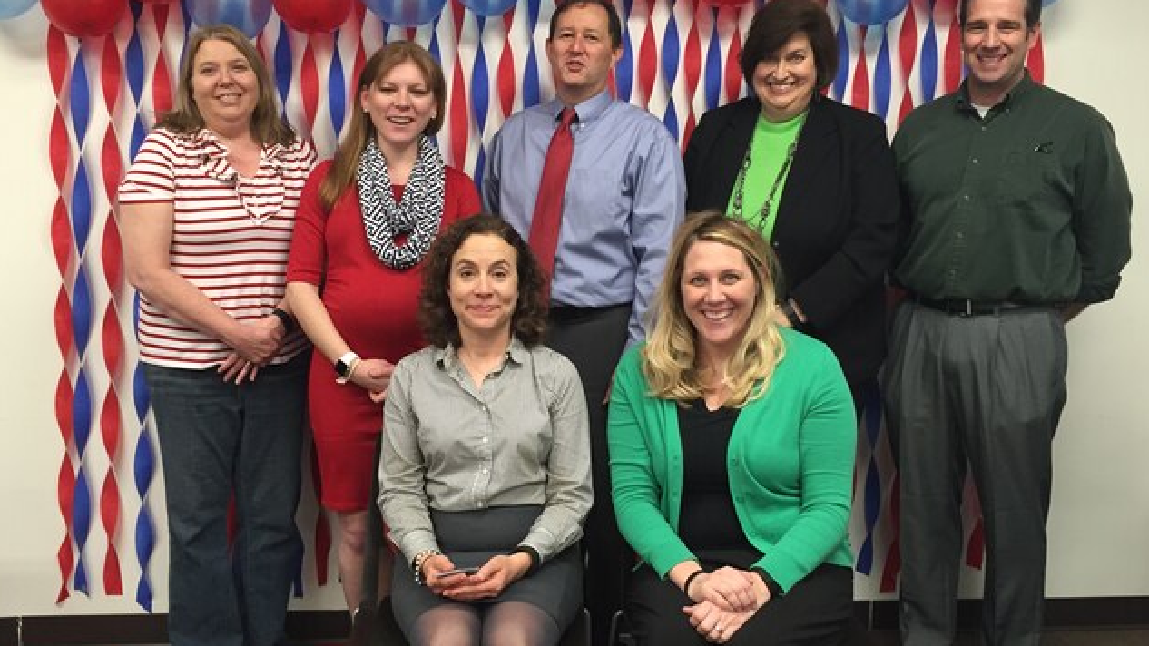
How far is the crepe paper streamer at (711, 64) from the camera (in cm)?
306.6
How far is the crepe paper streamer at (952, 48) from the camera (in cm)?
309.0
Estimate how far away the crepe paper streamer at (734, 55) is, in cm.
307.0
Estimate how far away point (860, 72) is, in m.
3.094
